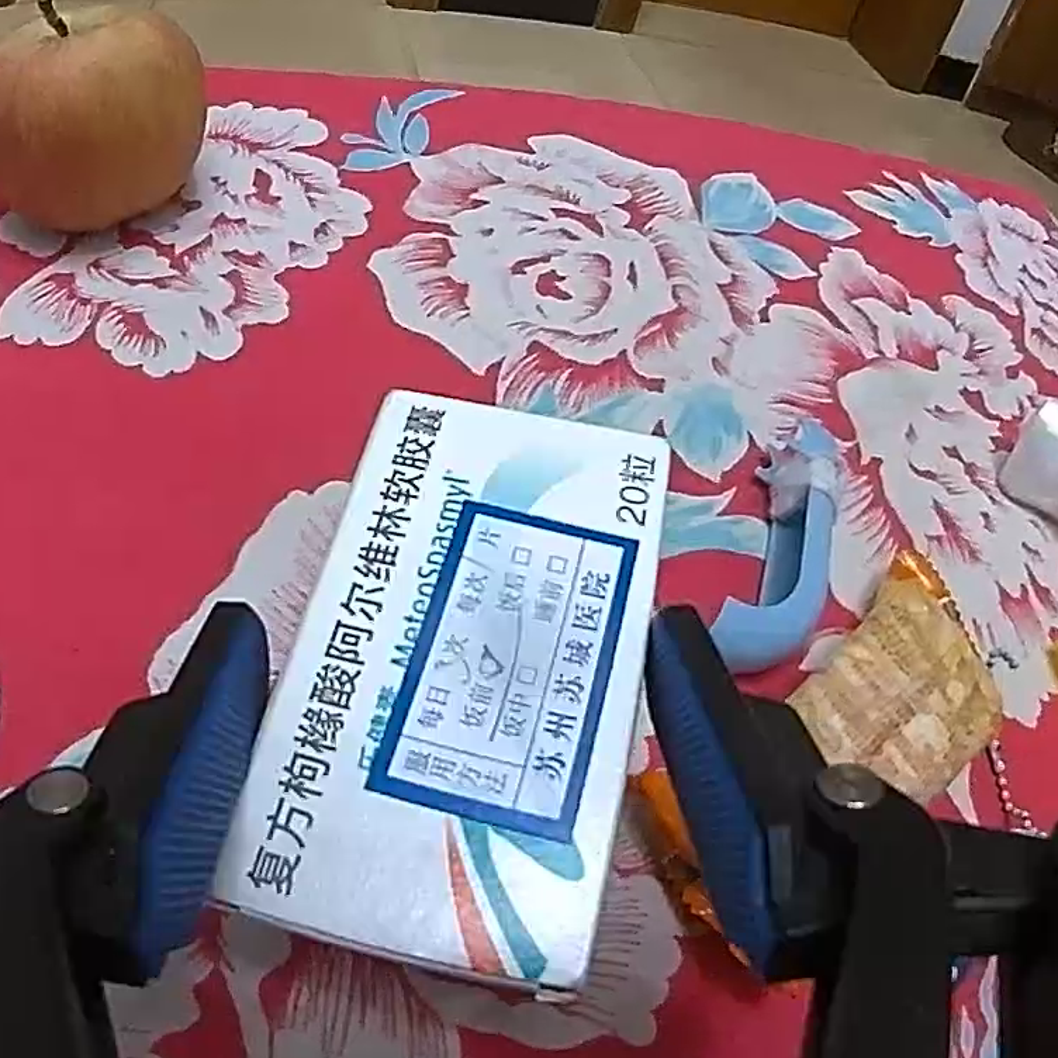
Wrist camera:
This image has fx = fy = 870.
Input: Does the white box stretch wider than 3 cm? (yes/no)
Output: yes
Input: Tell me how far into the scene the white box sits, measured from the camera.
Output: I'd say 10.0 cm.
